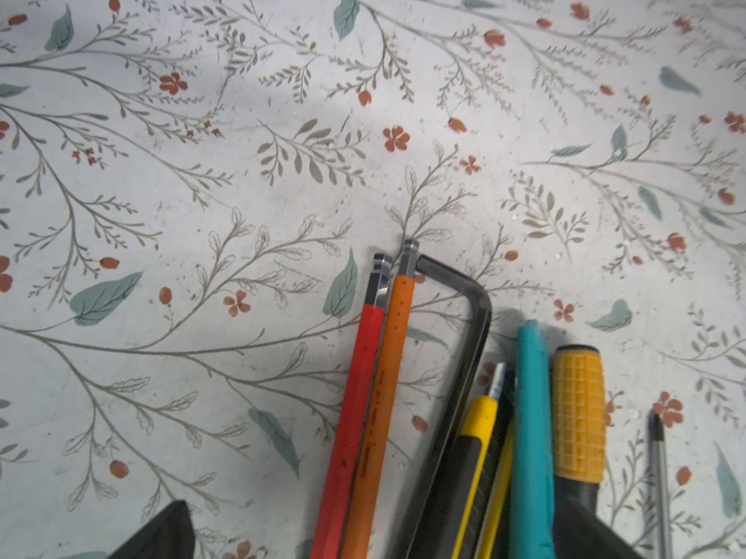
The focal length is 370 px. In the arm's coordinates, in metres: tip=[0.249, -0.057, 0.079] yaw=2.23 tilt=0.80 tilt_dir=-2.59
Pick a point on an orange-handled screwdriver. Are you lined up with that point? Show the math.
Orange-handled screwdriver: at (377, 427)
Going straight down, the gripper lands at: (352, 492)
Gap right in the image ~ 0.010 m
Gap up in the image ~ 0.025 m
Image right, in the arm's axes = (cos(yaw), sin(yaw)) = (cos(2.23), sin(2.23)) = (-0.612, 0.790)
Image up, in the arm's axes = (-sin(yaw), cos(yaw)) = (-0.790, -0.612)
Move = gap right * image right + gap up * image up = 0.010 * (-0.612, 0.790) + 0.025 * (-0.790, -0.612) = (-0.026, -0.007) m
Goal = tip + move = (0.249, -0.057) + (-0.026, -0.007) = (0.223, -0.064) m
Distance to move = sqrt((-0.026)**2 + (-0.007)**2) = 0.027 m
Lined up (within 0.02 m)? 0.027 >= 0.02, so no
